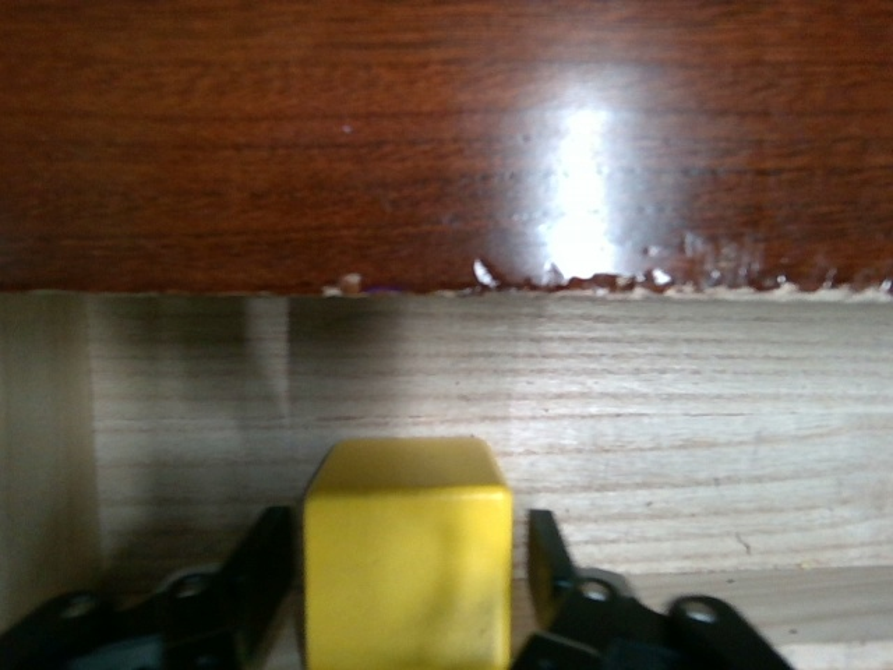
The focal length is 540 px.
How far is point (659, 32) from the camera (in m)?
0.09
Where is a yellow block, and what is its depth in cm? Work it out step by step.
Pixel: (408, 517)
Endpoints: (304, 554), (509, 554)
Apparent size = 509 − 304 = 205 px
True size ≈ 4.8 cm
Depth = focal length × true size ÷ apparent size = 540 × 4.8 ÷ 205 = 12.6 cm
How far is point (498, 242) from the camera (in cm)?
8.6
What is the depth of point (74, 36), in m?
0.08
